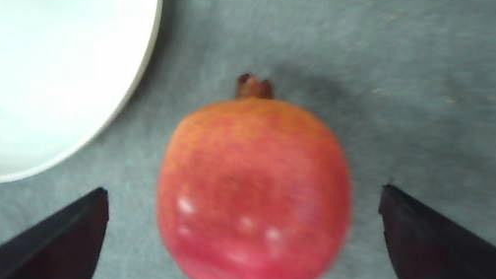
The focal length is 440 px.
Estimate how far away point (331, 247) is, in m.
0.14
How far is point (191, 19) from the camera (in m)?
0.24
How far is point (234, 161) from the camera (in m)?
0.15
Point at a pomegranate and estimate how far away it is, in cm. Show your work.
Position in the image: (253, 188)
Opposite edges: (191, 278), (313, 115)
Size in pixels = √((313 − 191)² + (278 − 115)²) = 204 px
Physical size ≈ 7.2 cm
Depth = focal length × physical size ÷ size in pixels = 440 × 7.2 ÷ 204 = 15.5 cm
